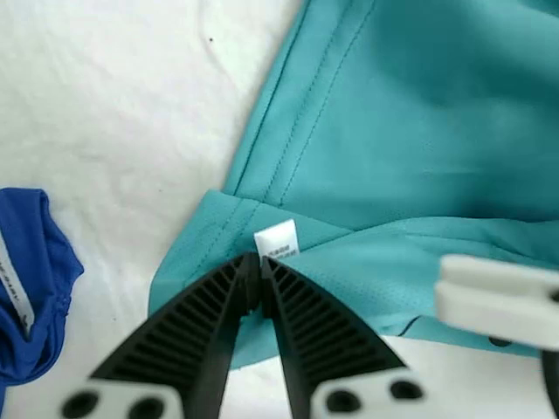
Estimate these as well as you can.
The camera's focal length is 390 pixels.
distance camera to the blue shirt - 16.6cm.
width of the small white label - 1.7cm.
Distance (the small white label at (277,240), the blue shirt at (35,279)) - 10.3cm.
